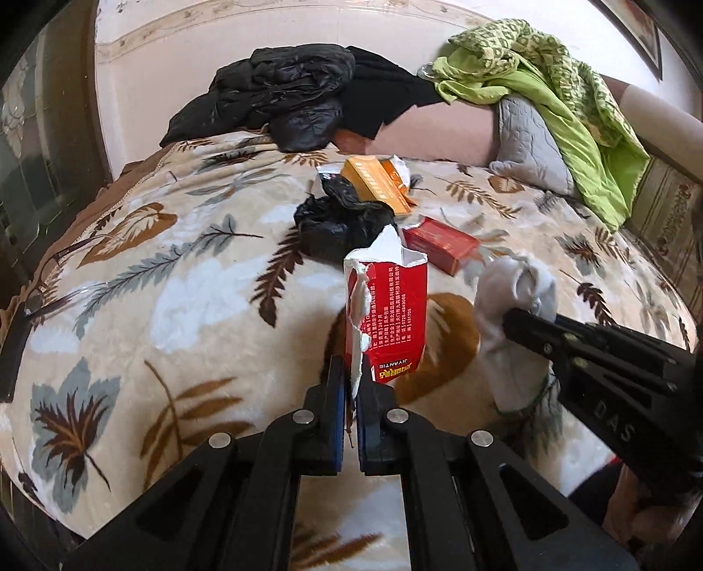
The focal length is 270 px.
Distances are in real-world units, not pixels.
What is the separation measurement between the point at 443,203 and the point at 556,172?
0.456 meters

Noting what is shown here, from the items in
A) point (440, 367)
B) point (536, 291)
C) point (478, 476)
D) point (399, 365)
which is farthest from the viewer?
point (440, 367)

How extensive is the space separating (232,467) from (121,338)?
19.9cm

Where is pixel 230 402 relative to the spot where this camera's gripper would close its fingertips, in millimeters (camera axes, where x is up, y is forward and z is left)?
(-34, 17, 74)

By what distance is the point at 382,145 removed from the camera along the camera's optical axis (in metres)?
0.614

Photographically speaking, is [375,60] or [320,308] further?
[375,60]

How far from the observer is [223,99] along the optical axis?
49.8 centimetres

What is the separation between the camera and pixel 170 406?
5.36 inches

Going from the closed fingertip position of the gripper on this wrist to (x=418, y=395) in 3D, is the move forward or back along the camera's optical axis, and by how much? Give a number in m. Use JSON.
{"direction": "forward", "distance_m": 0.033}

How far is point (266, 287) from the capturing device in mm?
229

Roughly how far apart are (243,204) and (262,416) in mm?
250

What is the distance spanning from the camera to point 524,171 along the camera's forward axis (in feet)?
1.764

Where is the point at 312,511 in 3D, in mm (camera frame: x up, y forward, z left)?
(-119, 110, 21)

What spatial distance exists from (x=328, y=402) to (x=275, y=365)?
3.85 inches

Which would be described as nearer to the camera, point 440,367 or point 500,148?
point 440,367

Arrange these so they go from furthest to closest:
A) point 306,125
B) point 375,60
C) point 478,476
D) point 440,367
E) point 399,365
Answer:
point 375,60
point 306,125
point 440,367
point 399,365
point 478,476

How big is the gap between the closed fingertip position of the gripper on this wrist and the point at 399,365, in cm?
3.9

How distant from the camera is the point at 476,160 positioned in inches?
25.89

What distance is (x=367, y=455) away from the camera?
0.063 metres

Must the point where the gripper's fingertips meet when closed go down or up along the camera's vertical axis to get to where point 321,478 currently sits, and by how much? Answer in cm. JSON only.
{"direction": "down", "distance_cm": 6.8}

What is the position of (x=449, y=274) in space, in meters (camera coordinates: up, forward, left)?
(0.019, 0.263, -0.101)

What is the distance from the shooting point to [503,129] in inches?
22.67

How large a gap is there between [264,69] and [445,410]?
760 mm

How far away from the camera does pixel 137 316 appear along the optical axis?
187mm

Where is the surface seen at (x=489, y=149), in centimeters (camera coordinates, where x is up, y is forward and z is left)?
(41.8, 63.6, -40.8)

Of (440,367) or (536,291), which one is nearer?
(536,291)

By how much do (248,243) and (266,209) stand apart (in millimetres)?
64
